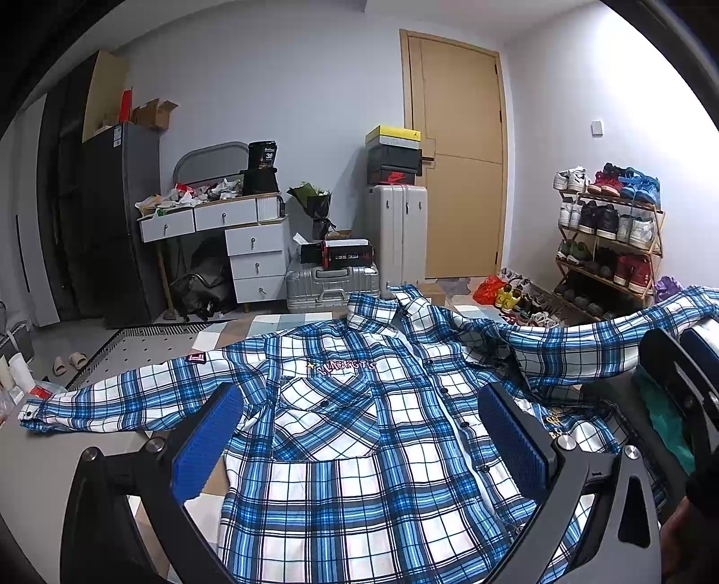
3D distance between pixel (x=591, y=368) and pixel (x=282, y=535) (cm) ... 38
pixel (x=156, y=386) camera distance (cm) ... 27
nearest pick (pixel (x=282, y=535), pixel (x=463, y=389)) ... pixel (x=282, y=535)
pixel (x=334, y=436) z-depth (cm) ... 29
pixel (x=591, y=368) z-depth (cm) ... 25
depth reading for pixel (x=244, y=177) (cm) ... 144
